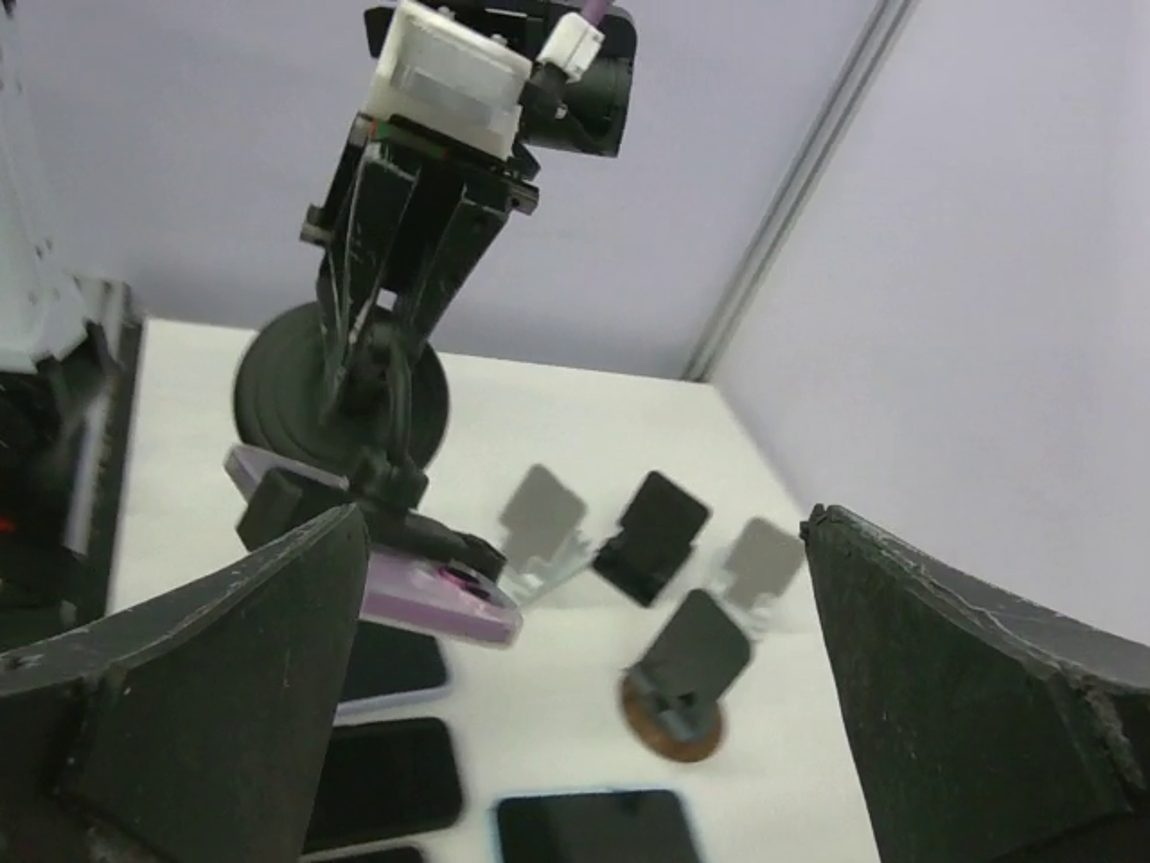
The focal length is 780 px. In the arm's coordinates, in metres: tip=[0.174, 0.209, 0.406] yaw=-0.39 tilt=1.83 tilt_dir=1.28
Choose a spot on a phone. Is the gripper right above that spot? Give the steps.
Phone: pixel (606, 826)
Where the gripper would land: below the image
Gap right in the image ≈ 0.152 m
Gap up in the image ≈ 0.162 m
Image right, in the arm's axes = (cos(yaw), sin(yaw)) = (cos(-0.39), sin(-0.39)) = (0.925, -0.380)
Image up, in the arm's axes = (-sin(yaw), cos(yaw)) = (0.380, 0.925)
Move = gap right · image right + gap up · image up = 0.152 · (0.925, -0.380) + 0.162 · (0.380, 0.925) = (0.202, 0.092) m
Target = tip + move = (0.174, 0.209) + (0.202, 0.092) = (0.376, 0.301) m
Length of the move = √(0.202² + 0.092²) = 0.222 m
Lined up (within 0.02 m)? 0.222 ≥ 0.02, so no
